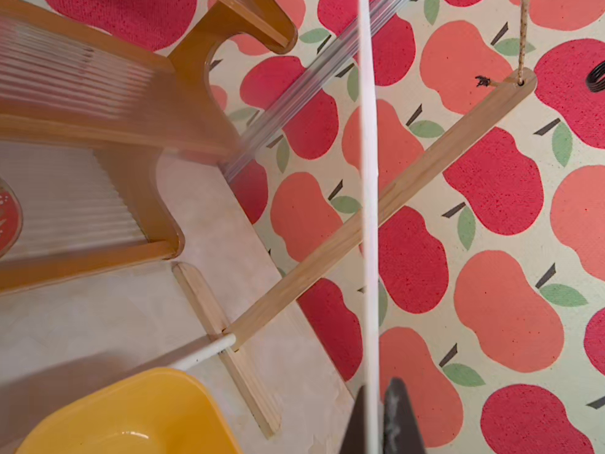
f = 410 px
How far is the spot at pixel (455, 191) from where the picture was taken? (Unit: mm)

682

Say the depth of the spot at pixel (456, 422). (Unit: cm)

68.0

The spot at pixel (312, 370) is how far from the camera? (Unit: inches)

25.8

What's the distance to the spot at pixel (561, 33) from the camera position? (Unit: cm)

59.4

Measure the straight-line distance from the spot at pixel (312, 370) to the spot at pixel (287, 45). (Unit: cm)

43.8

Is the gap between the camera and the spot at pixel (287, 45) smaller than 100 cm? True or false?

True.

